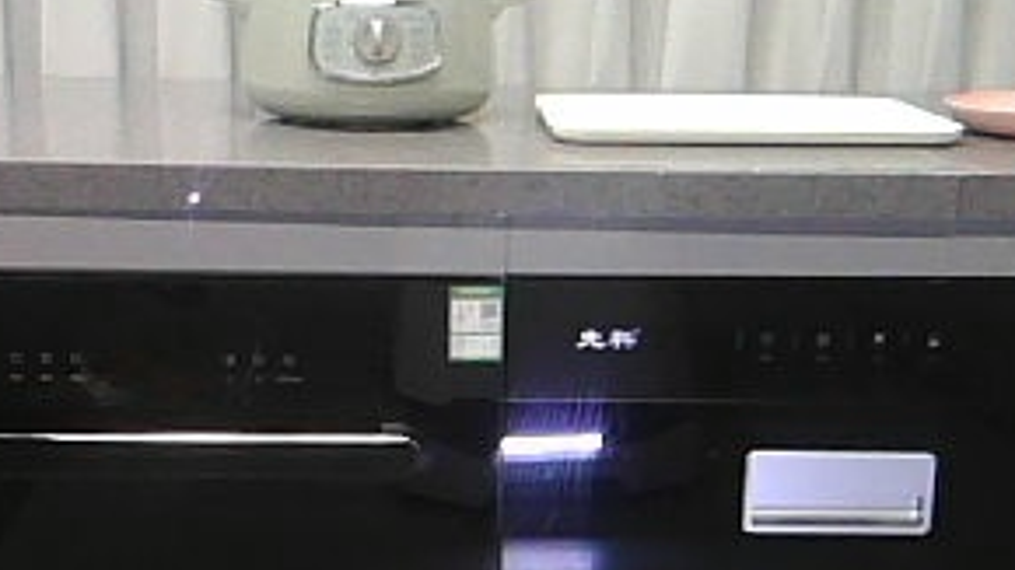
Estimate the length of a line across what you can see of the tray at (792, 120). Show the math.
Physical span ≈ 38.5 cm
Edges: (540, 120), (957, 120)
Span in pixels = 957 - 540 = 417 px
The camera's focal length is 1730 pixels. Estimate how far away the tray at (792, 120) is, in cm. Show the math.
Depth = focal length · physical span / span in pixels = 1730 · 38.5 / 417 = 159.7 cm
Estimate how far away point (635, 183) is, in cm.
140.5
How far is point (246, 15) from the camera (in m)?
1.625
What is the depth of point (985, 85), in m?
2.036
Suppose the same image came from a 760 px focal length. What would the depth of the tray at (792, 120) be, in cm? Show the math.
Depth = focal length · physical span / span in pixels = 760 · 38.5 / 417 = 70.2 cm
